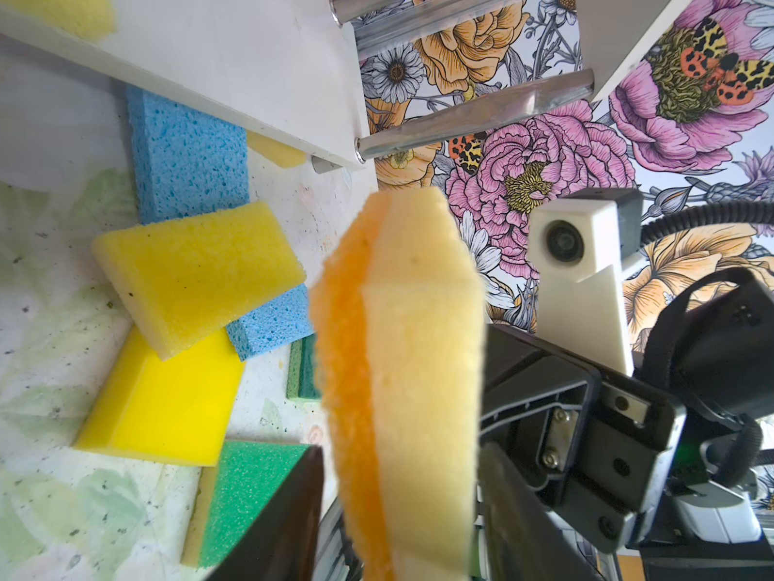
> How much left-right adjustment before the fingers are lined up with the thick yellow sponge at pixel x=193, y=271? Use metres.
0.129 m left
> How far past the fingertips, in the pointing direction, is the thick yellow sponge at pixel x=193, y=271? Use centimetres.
11.8 cm
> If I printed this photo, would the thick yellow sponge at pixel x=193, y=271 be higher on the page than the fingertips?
yes
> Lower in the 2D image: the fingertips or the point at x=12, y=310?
the fingertips
